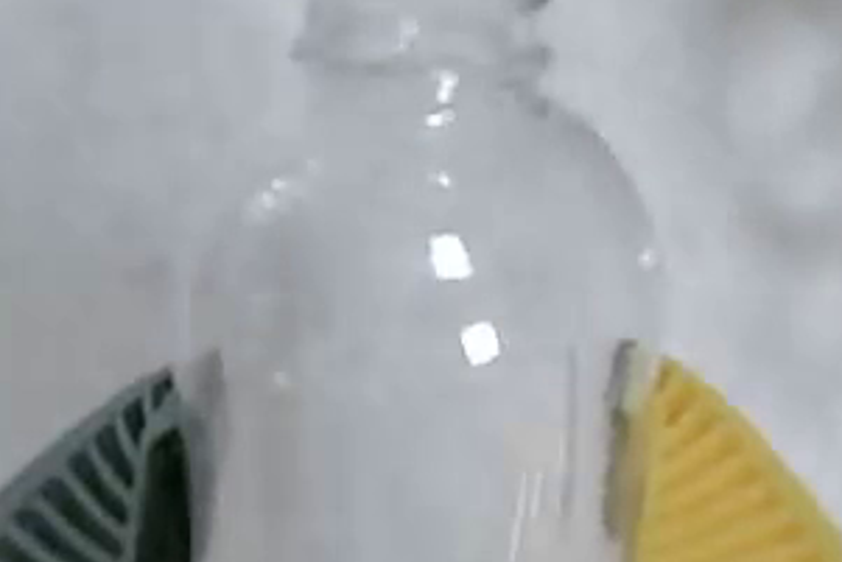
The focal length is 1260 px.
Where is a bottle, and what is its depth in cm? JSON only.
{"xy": [415, 303], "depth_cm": 12.4}
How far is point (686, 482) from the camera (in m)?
0.131
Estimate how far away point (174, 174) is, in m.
0.207
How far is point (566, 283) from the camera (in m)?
0.128
